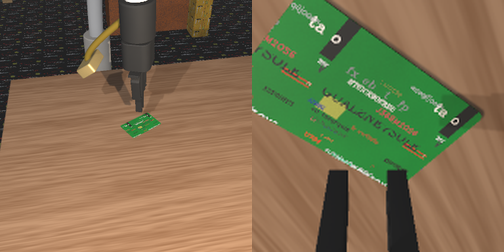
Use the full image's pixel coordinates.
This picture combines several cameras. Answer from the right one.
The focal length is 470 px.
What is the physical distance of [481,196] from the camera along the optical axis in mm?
215

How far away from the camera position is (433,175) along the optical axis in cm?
20.6

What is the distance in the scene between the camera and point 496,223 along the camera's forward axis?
8.98 inches

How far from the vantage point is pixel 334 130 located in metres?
0.186

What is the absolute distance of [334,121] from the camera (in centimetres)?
18.3
